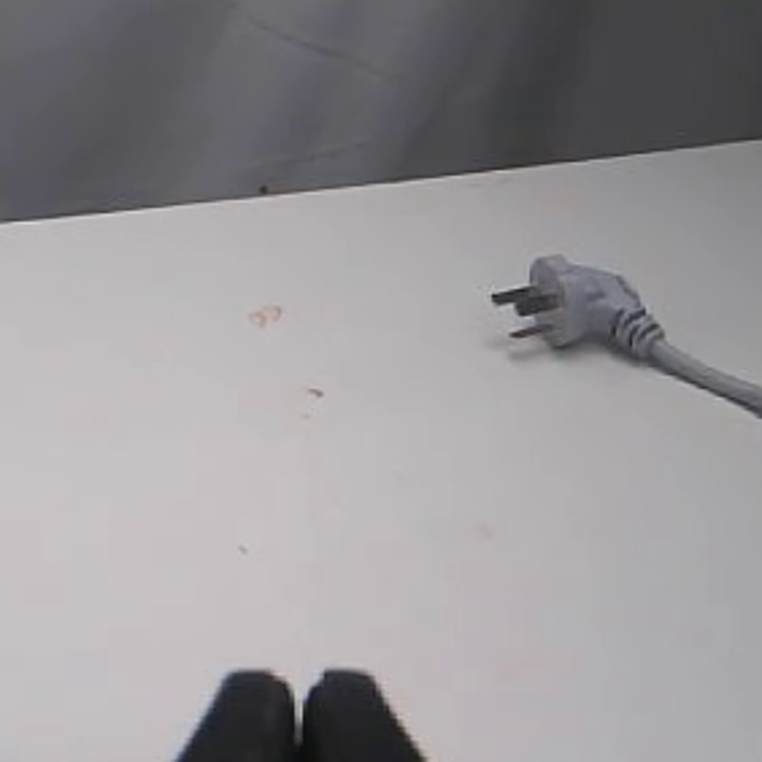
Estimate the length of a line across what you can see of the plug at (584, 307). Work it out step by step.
Actual size ≈ 5.9 cm
Endpoints: (505, 290), (655, 322)
Size in the image = √((655 − 505)² + (322 − 290)²) = 153 px
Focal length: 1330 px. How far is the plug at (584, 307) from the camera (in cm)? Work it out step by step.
Distance = focal length × actual size / size in the image = 1330 × 5.9 / 153 = 51.3 cm
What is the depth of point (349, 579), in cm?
41.6
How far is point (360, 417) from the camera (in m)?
0.495
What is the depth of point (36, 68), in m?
0.907
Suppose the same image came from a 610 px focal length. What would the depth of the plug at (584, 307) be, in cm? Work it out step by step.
Distance = focal length × actual size / size in the image = 610 × 5.9 / 153 = 23.5 cm
